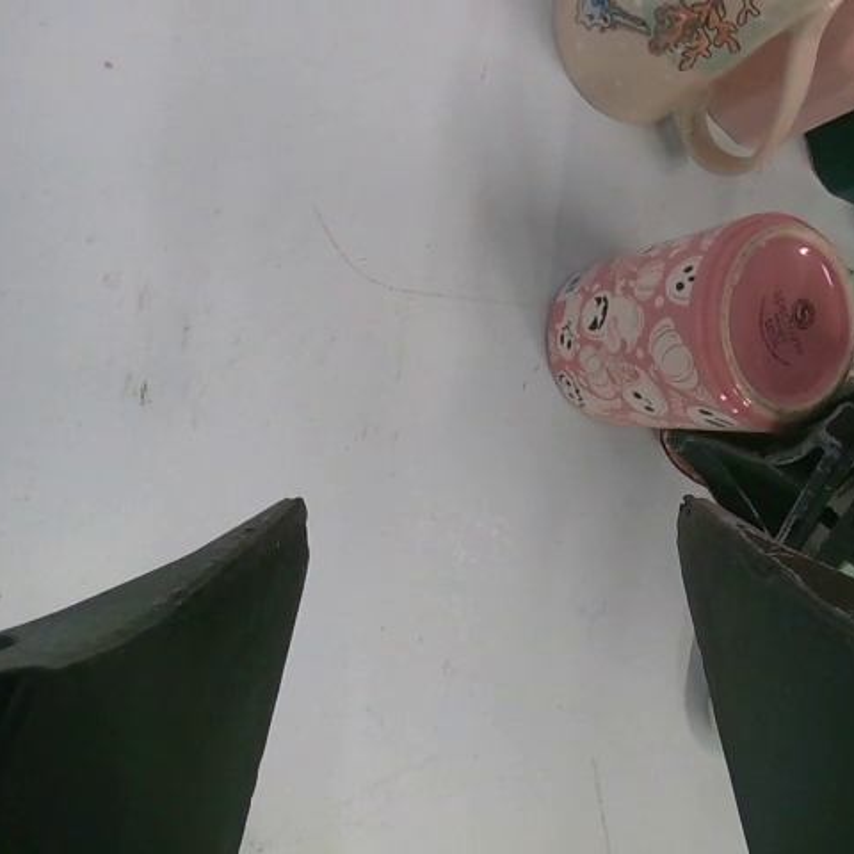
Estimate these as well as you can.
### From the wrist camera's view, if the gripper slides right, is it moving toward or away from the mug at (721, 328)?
toward

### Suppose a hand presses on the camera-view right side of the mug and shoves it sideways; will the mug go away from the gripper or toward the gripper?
toward the gripper

